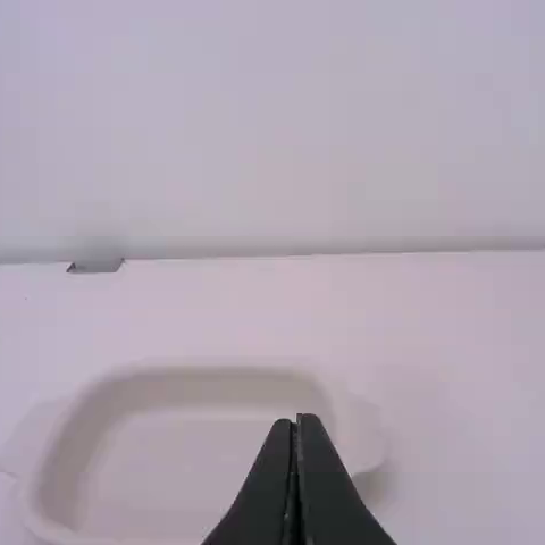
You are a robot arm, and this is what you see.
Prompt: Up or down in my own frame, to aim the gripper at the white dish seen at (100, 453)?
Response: In the gripper's own frame, pointing straight at the white dish seen at (100, 453) requires the gripper to move down.

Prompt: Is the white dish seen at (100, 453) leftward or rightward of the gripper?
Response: Relative to the gripper, the white dish seen at (100, 453) is on the left.

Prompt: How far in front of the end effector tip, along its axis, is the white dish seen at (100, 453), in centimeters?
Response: Ignoring sideways offset, the white dish seen at (100, 453) is ahead of the fingertips along the tool axis by 16.2 cm.

